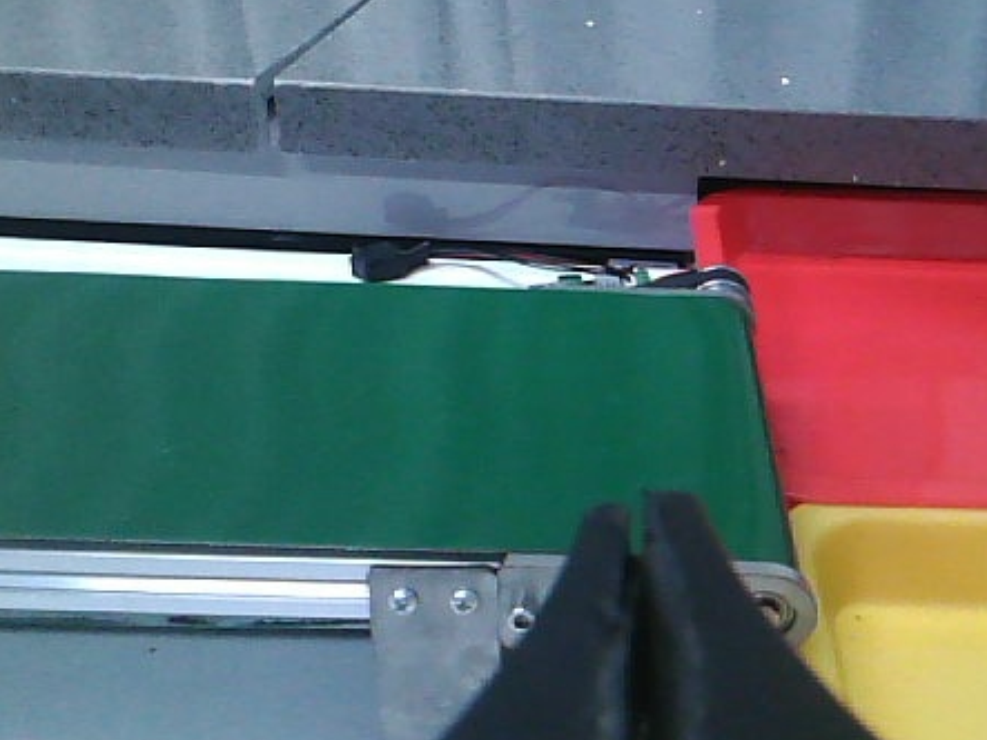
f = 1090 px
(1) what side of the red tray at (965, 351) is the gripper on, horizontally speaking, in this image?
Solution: left
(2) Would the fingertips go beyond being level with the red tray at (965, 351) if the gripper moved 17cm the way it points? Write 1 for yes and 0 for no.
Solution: 0
